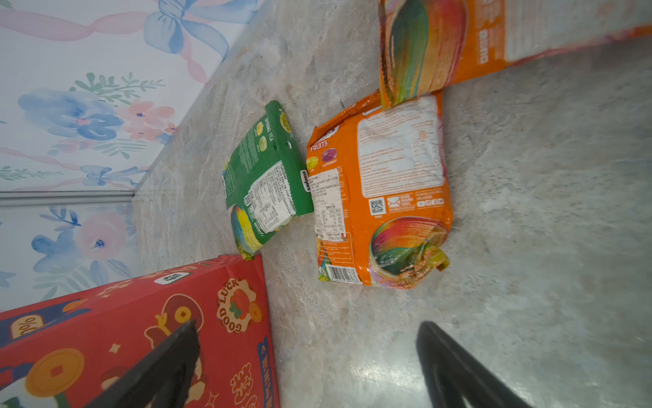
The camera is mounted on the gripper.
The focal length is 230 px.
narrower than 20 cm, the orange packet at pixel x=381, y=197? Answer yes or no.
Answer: Yes
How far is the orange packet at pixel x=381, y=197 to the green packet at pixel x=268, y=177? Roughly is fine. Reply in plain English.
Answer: Looks like 13 cm.
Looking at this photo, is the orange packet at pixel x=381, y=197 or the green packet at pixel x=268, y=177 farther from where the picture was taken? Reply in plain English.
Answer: The green packet is more distant.
